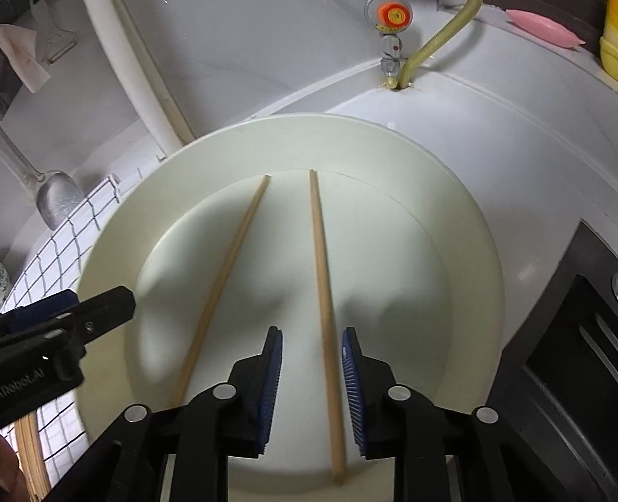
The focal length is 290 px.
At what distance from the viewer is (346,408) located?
15.2 centimetres

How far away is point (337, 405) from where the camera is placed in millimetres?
154

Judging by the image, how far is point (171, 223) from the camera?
25.9cm

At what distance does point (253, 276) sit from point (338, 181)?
0.11m

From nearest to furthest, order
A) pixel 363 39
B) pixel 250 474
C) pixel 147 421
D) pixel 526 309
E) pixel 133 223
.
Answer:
1. pixel 147 421
2. pixel 250 474
3. pixel 526 309
4. pixel 133 223
5. pixel 363 39

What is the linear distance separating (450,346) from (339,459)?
9.6 centimetres

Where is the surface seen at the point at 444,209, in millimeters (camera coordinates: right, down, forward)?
(89, -28, 175)

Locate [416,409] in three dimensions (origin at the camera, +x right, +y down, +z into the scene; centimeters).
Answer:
(3.0, 4.3, 6.7)

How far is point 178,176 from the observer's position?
0.24 metres

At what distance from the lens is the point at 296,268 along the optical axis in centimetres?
21.0

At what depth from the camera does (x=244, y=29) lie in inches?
9.06

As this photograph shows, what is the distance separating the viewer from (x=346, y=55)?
1.059ft

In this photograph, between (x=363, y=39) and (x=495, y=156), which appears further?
(x=363, y=39)

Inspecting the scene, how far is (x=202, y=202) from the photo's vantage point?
0.27 meters

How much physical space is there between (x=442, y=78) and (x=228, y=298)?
1.243ft

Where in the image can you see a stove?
(593,374)

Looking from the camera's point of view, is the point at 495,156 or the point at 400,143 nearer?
the point at 400,143

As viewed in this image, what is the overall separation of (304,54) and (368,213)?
22.5cm
